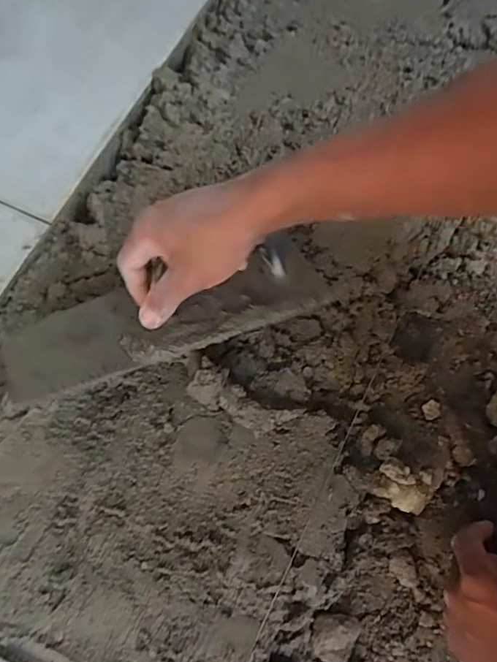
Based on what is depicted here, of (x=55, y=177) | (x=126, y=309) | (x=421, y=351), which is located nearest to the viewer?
(x=126, y=309)

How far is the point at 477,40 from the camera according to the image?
68.0cm

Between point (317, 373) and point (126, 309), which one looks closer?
point (126, 309)

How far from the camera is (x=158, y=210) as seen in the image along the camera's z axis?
0.359 m

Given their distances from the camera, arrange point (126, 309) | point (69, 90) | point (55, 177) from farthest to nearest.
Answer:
point (69, 90)
point (55, 177)
point (126, 309)

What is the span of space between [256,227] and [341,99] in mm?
363

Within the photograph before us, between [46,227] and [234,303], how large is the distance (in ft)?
0.897

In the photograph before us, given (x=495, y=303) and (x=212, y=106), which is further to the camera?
(x=212, y=106)

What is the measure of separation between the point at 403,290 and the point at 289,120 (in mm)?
252

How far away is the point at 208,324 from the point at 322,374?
14.8cm

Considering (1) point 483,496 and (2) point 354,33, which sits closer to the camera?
(1) point 483,496

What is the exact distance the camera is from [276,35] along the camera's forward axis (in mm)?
704

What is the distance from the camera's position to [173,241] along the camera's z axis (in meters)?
0.359

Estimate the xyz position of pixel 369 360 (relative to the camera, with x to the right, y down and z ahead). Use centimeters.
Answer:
(13.4, 3.9, 51.3)

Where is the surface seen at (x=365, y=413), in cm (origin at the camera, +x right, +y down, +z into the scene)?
(12.4, 9.2, 48.1)

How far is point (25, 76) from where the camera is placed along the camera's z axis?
2.184 feet

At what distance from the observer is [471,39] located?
0.681m

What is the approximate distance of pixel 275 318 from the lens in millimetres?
413

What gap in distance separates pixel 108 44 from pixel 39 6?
0.129 meters

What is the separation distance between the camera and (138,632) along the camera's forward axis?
1.223ft

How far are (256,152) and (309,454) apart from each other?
363mm

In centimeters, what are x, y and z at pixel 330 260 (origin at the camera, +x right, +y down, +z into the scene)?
(9.0, -7.0, 52.9)

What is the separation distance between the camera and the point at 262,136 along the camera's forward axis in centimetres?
60.3
